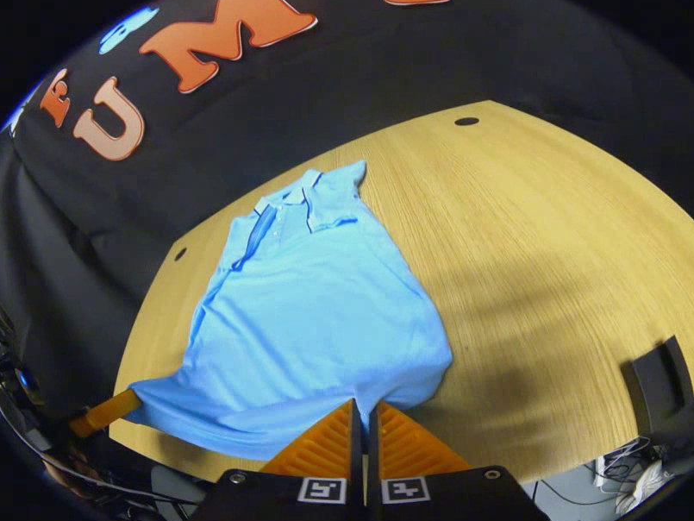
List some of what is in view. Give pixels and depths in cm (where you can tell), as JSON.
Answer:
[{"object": "black block", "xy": [656, 383]}, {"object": "light blue polo shirt", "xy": [305, 321], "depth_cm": 28.4}, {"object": "wooden table", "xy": [565, 254], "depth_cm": 19.8}]

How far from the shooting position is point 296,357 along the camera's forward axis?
0.256 meters

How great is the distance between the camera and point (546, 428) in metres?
0.116

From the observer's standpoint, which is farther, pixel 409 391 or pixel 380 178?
pixel 380 178

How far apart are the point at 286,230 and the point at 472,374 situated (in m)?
0.356

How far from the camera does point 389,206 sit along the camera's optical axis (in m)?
0.367

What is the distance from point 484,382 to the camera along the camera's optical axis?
0.164 metres

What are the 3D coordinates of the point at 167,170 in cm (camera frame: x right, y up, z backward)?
(-49.5, 29.5, -61.7)

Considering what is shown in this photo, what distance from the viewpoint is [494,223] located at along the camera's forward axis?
263 mm

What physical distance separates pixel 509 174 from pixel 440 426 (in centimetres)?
33.8

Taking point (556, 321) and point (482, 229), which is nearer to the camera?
point (556, 321)

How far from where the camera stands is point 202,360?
31.5cm

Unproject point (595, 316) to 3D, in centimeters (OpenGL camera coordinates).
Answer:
(19.4, -4.3, -14.8)

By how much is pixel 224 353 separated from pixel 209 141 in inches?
23.02

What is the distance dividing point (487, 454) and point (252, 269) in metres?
0.390

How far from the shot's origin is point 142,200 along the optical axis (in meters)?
0.660

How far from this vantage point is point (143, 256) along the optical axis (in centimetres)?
71.0

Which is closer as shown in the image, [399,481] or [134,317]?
[399,481]
